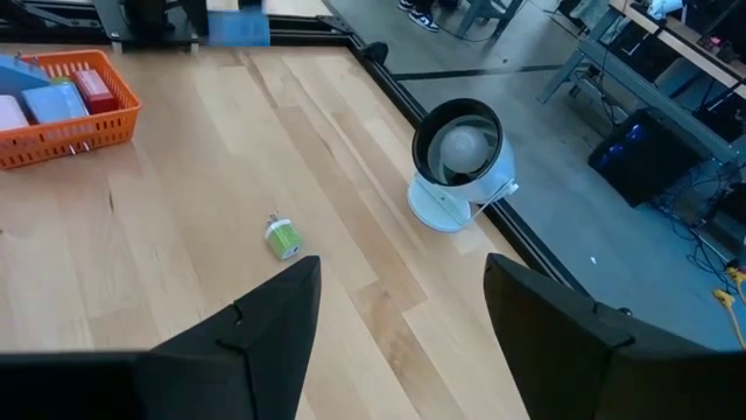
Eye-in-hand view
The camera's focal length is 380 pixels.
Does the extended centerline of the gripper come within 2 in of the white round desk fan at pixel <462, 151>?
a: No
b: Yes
a: No
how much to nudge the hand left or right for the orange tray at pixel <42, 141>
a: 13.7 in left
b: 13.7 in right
a: 13.7 in left
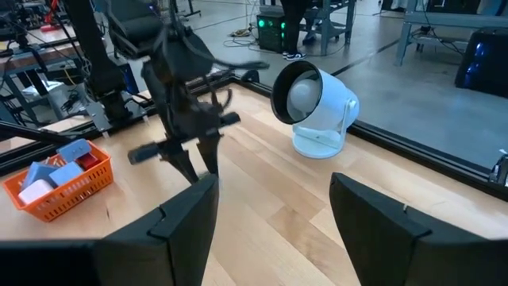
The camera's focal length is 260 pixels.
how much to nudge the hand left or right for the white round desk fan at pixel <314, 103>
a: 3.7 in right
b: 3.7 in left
a: 3.7 in right
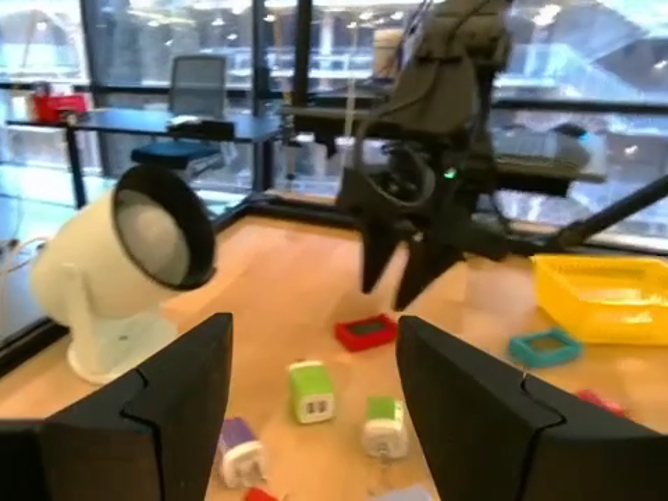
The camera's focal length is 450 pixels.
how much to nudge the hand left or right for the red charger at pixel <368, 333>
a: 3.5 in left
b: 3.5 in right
b: 3.5 in right
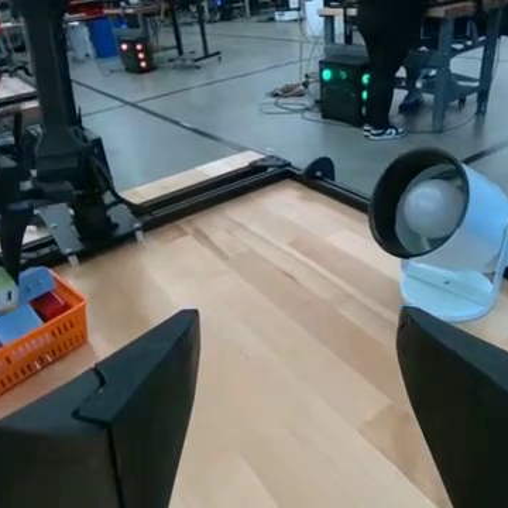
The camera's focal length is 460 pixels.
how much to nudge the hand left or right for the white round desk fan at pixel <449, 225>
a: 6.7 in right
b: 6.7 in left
a: 6.7 in right
